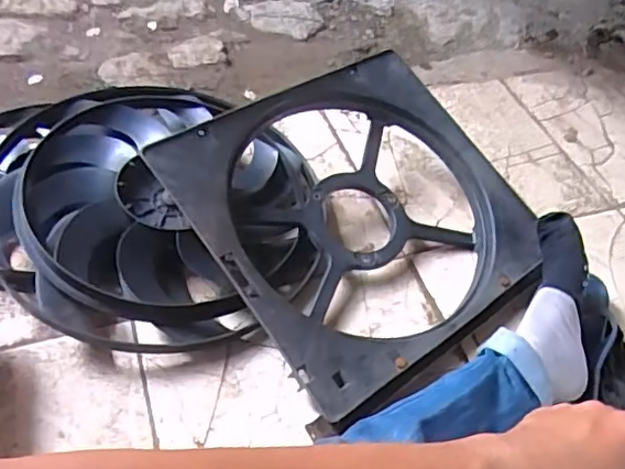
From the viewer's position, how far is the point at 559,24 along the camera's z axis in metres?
1.441

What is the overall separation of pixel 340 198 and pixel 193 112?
0.902 feet

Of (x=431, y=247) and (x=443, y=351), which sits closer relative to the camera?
(x=443, y=351)

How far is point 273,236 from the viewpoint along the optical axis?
0.929 metres

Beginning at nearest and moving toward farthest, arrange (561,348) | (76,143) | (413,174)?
(561,348) < (76,143) < (413,174)

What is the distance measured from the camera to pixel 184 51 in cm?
126.3

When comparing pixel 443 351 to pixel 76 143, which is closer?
pixel 443 351

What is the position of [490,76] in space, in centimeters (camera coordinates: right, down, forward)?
(37.1, -33.0, 130.1)

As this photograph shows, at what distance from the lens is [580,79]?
1.309 meters

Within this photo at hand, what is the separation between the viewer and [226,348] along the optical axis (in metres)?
0.822

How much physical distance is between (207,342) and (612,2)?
130.5 cm

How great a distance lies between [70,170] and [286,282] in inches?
13.25

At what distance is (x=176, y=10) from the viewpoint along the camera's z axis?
1429 millimetres

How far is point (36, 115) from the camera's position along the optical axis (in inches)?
39.75

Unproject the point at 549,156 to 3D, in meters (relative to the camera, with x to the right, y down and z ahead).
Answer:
(0.436, -0.143, 1.139)

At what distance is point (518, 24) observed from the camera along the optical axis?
143.4 centimetres

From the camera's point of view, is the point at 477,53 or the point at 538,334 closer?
the point at 538,334

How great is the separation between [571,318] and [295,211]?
398 mm

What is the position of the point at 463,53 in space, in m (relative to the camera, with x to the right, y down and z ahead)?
(0.328, -0.392, 1.352)

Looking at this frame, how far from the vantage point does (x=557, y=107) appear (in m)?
1.240

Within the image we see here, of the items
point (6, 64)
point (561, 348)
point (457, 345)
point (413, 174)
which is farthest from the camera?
point (6, 64)

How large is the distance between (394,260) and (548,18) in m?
0.855
